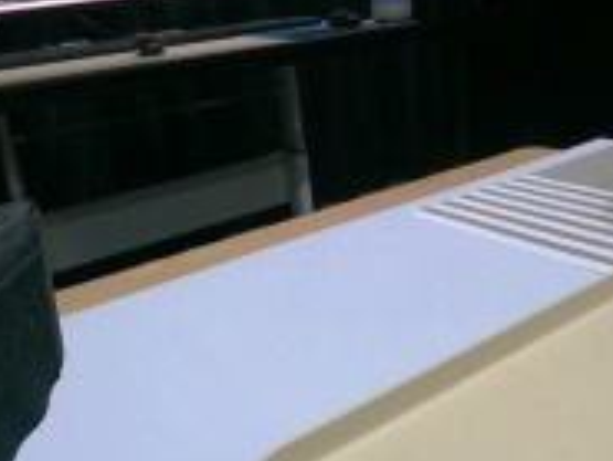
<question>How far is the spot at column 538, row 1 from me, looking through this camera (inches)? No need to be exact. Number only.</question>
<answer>42</answer>
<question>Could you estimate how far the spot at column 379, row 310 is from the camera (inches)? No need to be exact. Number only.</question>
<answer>17</answer>
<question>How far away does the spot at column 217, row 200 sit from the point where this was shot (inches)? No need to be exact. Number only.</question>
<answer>76</answer>
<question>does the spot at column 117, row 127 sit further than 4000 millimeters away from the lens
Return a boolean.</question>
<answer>false</answer>
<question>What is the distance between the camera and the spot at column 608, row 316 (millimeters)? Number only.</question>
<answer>390</answer>
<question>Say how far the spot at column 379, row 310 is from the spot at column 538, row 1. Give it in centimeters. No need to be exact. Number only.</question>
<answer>80</answer>
